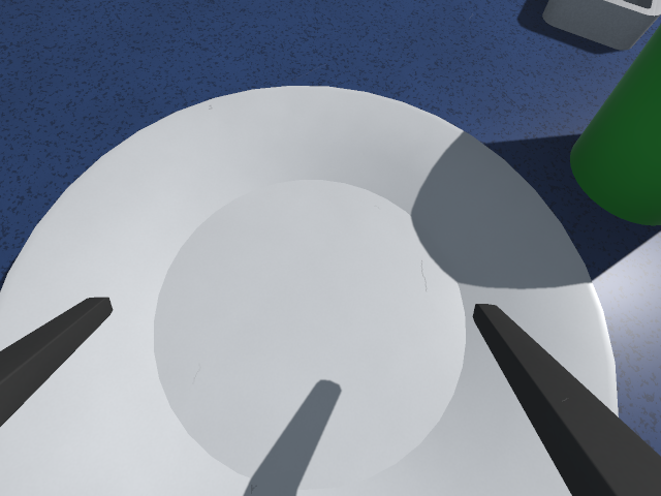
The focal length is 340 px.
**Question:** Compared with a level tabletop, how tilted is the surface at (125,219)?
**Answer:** around 19°

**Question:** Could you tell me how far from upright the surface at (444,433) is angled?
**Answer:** around 69°

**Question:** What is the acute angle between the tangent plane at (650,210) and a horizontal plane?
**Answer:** around 81°

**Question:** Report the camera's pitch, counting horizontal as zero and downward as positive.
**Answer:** around 64°

